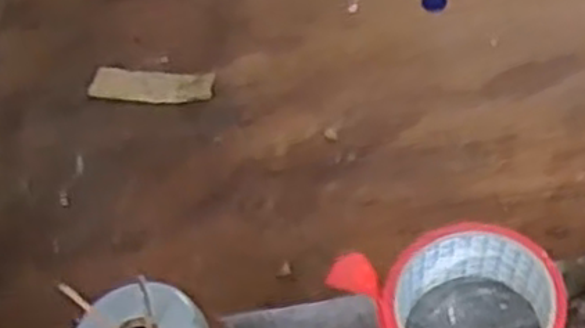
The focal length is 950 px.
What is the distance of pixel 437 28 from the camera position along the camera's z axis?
2.914ft

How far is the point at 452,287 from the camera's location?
1.699 ft

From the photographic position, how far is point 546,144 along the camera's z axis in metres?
0.804

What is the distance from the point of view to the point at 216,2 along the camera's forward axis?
0.933 metres

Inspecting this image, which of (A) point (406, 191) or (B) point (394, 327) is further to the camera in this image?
(A) point (406, 191)

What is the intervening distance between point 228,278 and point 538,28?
1.204 ft

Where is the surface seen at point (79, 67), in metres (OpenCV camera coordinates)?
(-0.198, -0.090, 0.915)

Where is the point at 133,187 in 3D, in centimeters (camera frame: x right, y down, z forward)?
(-13.7, 2.1, 84.2)

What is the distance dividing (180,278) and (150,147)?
0.467ft

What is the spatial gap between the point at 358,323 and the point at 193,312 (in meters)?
0.101

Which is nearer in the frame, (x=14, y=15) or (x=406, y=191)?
(x=406, y=191)

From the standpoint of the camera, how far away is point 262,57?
89.3cm

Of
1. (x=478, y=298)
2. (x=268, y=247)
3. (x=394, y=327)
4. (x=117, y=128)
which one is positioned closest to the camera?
(x=394, y=327)

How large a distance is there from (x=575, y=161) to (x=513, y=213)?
0.247 ft

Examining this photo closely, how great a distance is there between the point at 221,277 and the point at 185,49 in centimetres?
24.6

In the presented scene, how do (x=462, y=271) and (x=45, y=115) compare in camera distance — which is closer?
(x=462, y=271)

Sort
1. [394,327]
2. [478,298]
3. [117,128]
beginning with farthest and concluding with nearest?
1. [117,128]
2. [478,298]
3. [394,327]

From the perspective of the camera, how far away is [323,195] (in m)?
0.808

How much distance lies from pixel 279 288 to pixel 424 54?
0.264m

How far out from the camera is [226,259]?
783mm

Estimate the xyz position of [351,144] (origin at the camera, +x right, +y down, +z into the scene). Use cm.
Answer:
(5.2, -1.7, 83.3)

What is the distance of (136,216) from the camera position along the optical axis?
2.705 feet

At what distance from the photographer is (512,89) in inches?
32.99
